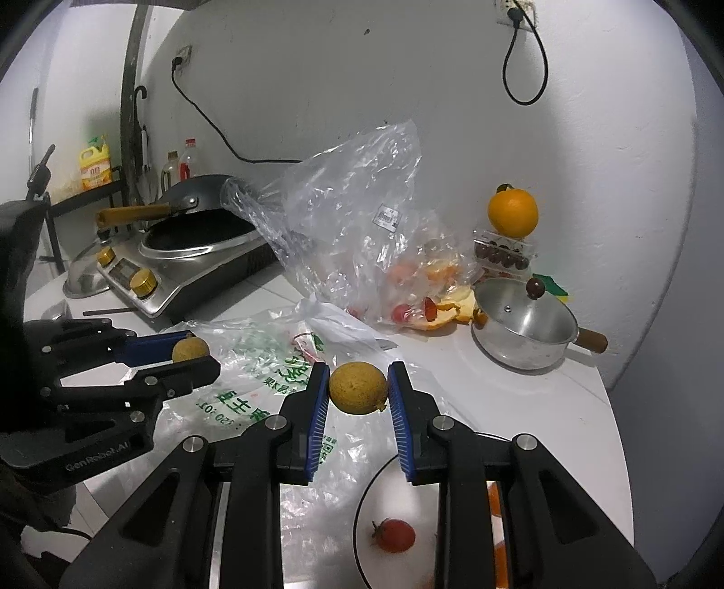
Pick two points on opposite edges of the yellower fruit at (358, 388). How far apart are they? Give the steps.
Actual size ≈ 2.2 cm
Endpoints: (358, 361), (358, 415)
Apparent size = 415 - 361 = 54 px
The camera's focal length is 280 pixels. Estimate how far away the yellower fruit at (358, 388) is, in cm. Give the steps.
Depth = focal length · actual size / apparent size = 280 · 2.2 / 54 = 11.4 cm
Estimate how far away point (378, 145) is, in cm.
31.3
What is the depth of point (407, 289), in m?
0.366
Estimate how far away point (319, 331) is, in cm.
29.6
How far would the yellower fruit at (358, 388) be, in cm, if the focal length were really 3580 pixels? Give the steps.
Depth = focal length · actual size / apparent size = 3580 · 2.2 / 54 = 145.9 cm
